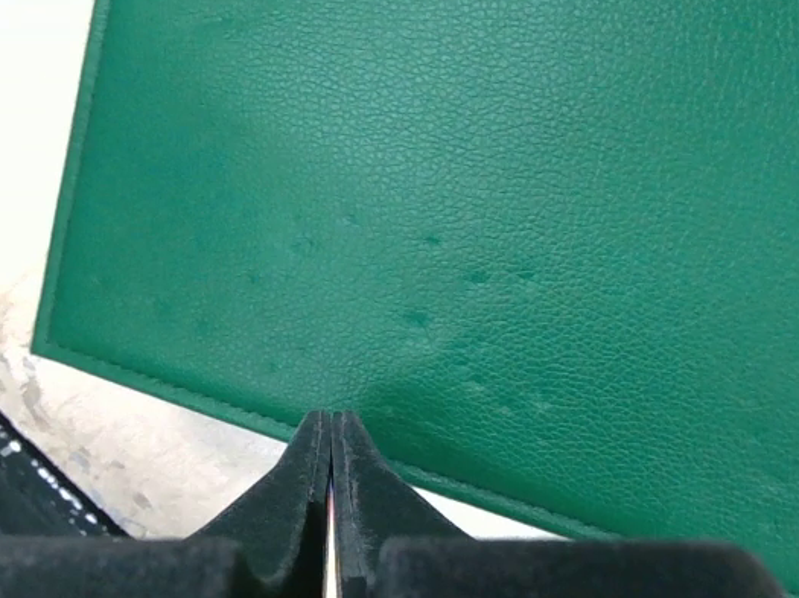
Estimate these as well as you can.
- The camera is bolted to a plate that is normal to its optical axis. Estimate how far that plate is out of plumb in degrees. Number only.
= 79
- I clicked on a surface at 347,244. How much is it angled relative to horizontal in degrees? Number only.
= 1
